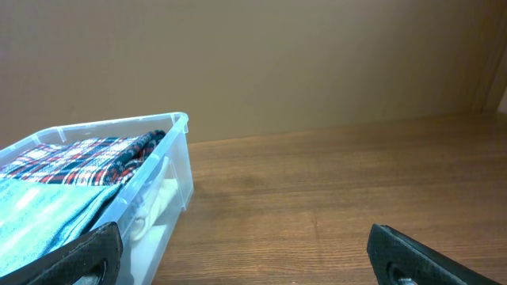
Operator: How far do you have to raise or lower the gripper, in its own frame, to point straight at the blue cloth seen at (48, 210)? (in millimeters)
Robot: 80 millimeters down.
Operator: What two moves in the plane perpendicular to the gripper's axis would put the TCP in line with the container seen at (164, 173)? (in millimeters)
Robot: 112 millimeters to the left, 102 millimeters down.
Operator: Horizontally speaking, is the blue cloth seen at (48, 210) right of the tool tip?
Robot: No.
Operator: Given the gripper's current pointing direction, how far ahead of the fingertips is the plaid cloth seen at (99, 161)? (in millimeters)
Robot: 206 millimeters.
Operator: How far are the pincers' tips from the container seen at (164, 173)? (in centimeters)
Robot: 25.6 centimeters.
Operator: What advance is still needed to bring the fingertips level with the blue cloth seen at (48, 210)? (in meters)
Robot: 0.108 meters.
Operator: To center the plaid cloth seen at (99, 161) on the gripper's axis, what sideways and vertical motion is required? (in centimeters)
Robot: 19.0 centimeters to the left, 8.4 centimeters down.
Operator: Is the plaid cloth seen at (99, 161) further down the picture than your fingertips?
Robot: No.
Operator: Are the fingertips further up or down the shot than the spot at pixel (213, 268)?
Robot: Up.
